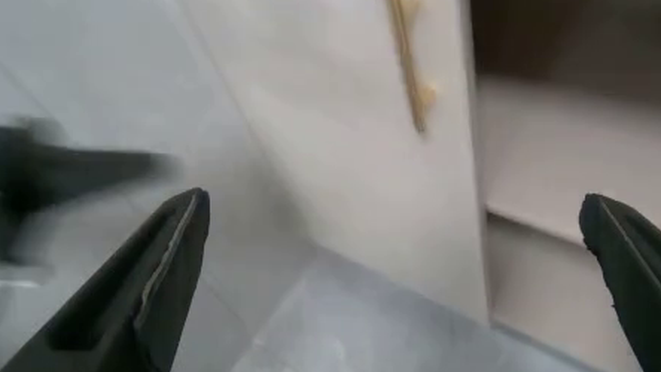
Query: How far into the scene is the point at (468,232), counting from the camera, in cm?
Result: 60.2 centimeters.
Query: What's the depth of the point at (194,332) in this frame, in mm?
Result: 858 millimeters.
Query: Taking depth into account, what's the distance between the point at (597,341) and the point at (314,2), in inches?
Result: 23.5 inches.
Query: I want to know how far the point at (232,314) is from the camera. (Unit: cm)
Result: 91.1 centimeters.
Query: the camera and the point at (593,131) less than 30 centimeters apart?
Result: No.
